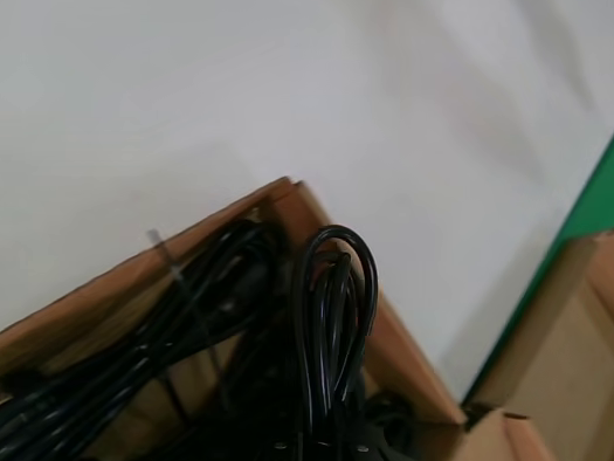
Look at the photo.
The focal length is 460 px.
**Question:** How much more distant from the viewpoint is the spot at pixel (316,135) than the spot at pixel (235,302)?
**Answer:** 8.5 cm

**Question:** Quick sanity check: the spot at pixel (201,111) more than 20 cm out from the camera?
**Answer:** Yes

**Question:** Work out how far the spot at pixel (510,221) is from the camera's viewpoint.
**Answer:** 43.6 cm

**Question:** Given the spot at pixel (337,19) and the spot at pixel (77,125), return the one closer to the camera.
**Answer:** The spot at pixel (77,125)

**Question:** What distance is the spot at pixel (393,170) from the camera at?
**Answer:** 36.9 cm

